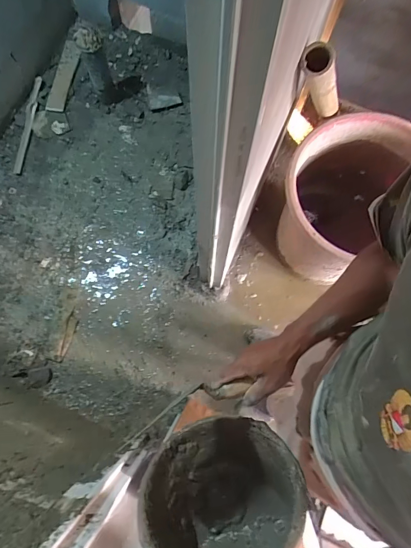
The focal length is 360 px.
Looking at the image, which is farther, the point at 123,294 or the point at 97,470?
the point at 123,294

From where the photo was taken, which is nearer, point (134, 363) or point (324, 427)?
point (324, 427)

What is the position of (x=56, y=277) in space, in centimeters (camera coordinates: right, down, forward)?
(-60.8, 1.5, 146.9)

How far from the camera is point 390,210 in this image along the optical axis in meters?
0.448

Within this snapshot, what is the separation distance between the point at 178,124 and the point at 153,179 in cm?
27.3

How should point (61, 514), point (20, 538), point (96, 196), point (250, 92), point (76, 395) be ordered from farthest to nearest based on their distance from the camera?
point (96, 196), point (76, 395), point (61, 514), point (20, 538), point (250, 92)

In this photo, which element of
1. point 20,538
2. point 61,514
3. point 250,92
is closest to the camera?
point 250,92

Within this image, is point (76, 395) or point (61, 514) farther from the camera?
point (76, 395)

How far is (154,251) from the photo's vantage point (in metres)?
1.493

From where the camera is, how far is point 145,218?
1530 millimetres

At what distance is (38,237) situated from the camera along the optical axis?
151.9 cm

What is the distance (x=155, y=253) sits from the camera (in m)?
1.494

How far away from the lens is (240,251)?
1.496 metres

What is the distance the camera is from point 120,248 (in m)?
1.497

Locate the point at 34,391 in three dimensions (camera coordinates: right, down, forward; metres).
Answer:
(-0.637, 0.440, 1.350)

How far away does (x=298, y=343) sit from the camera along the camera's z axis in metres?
0.542

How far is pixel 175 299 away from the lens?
145.7 centimetres

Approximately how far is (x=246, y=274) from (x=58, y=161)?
0.963 meters

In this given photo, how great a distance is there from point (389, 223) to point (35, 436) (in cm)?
99.3

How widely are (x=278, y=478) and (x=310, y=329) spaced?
0.320 meters

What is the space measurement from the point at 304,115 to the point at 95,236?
1.033m

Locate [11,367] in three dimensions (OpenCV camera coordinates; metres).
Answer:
(-0.741, 0.357, 1.377)

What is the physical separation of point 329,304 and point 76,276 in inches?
46.23
